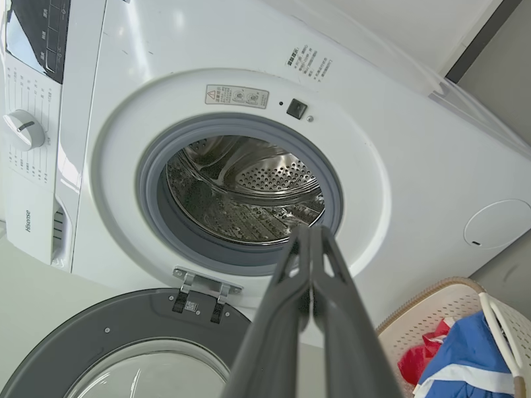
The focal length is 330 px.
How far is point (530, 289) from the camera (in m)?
0.55
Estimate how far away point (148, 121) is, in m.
0.44
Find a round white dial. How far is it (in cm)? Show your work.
Location: (28, 132)
Edges: (16, 110), (31, 148)
Size in the image = sqrt((31 - 16)^2 + (148 - 110)^2) = 41 px
Physical size ≈ 5.3 cm
Depth = focal length * physical size / size in the image = 330 * 5.3 / 41 = 42.7 cm
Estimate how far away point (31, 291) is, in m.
0.97
